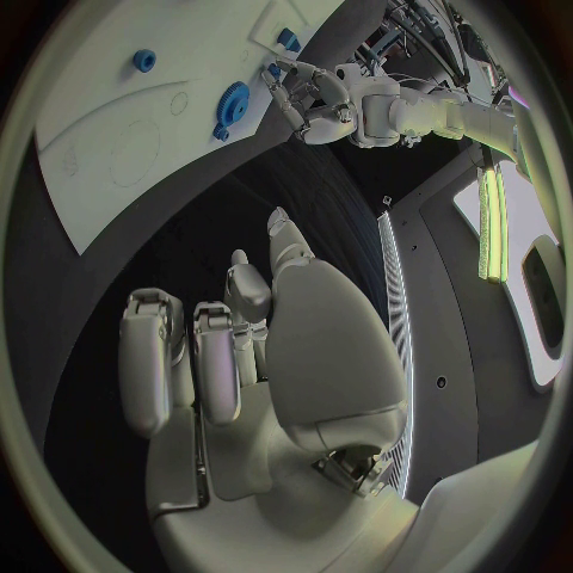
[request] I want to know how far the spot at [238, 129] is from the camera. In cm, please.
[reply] 25.8
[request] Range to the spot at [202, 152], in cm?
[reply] 21.2
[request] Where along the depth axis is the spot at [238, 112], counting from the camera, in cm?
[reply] 18.8
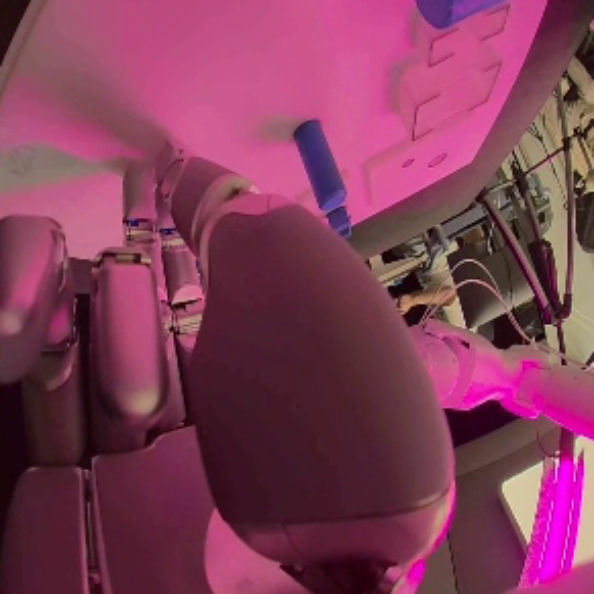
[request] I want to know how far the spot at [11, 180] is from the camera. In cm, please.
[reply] 8.5
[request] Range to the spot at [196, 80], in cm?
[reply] 9.8
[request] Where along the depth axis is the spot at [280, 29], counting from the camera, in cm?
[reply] 9.3
